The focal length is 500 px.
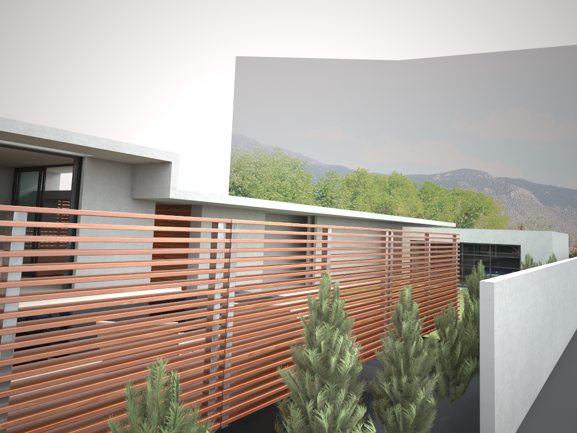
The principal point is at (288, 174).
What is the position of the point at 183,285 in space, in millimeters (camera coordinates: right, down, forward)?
(-818, 863, 3897)

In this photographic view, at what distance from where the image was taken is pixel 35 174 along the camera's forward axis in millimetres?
14881

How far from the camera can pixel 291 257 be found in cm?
516

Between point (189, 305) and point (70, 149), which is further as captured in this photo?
point (70, 149)

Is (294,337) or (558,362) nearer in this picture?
(294,337)

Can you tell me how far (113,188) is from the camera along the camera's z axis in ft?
42.3

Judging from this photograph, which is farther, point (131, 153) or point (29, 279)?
point (131, 153)

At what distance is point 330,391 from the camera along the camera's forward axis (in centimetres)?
399

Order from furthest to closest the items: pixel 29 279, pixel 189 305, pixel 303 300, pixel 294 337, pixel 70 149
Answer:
pixel 70 149 → pixel 303 300 → pixel 294 337 → pixel 189 305 → pixel 29 279

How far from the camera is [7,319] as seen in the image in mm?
2815

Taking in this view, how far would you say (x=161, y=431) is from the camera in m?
2.80

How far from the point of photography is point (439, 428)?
7419mm

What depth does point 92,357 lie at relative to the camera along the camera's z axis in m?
3.23

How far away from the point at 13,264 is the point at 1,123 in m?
7.45

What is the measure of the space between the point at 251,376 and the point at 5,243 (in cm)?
268

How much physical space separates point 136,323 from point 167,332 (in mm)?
312

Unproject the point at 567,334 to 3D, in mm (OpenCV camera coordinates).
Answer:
(7844, 4491, 13990)

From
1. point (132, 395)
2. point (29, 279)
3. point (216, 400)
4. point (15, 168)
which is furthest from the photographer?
point (15, 168)

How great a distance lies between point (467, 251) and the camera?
930 inches

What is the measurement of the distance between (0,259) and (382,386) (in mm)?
10587

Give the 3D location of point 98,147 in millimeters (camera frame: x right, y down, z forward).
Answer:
(-4136, -592, 10831)

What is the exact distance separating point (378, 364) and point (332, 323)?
759 centimetres

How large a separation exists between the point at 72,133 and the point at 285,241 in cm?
705
